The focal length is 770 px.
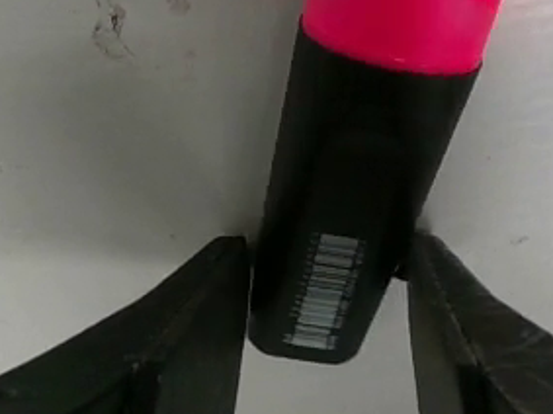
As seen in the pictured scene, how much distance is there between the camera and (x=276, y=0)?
116mm

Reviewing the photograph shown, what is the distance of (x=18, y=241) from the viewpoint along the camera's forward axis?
0.509 ft

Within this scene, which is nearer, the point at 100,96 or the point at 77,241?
the point at 100,96

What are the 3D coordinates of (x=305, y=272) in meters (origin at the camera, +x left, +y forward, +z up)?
(-0.005, 0.137, -0.012)

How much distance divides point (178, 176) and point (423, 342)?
5.4 cm

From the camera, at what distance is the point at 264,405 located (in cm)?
18.4

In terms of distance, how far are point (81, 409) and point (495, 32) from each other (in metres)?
0.083

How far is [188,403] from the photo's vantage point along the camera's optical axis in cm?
10.0

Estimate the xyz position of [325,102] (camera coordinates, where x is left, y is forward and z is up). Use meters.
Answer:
(-0.007, 0.113, 0.015)

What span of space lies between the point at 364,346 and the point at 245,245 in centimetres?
4.2

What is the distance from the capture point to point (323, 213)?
127 millimetres

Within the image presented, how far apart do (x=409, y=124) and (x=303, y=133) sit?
0.65 inches

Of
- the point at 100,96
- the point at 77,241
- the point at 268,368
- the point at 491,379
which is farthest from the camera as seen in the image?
the point at 268,368

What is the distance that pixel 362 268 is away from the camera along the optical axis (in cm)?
13.6

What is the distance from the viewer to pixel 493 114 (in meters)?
0.126

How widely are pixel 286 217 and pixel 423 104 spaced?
33 mm

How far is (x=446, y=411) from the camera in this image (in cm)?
8.7

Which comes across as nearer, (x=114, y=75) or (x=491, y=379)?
(x=491, y=379)

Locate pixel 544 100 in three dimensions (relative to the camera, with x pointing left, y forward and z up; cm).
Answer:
(-4.5, 12.3, 1.8)

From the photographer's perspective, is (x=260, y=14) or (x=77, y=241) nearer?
(x=260, y=14)

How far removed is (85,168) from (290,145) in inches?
1.64

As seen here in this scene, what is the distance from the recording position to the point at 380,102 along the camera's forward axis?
0.361 ft

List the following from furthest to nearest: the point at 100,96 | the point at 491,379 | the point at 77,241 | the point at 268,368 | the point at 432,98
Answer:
the point at 268,368
the point at 77,241
the point at 100,96
the point at 432,98
the point at 491,379
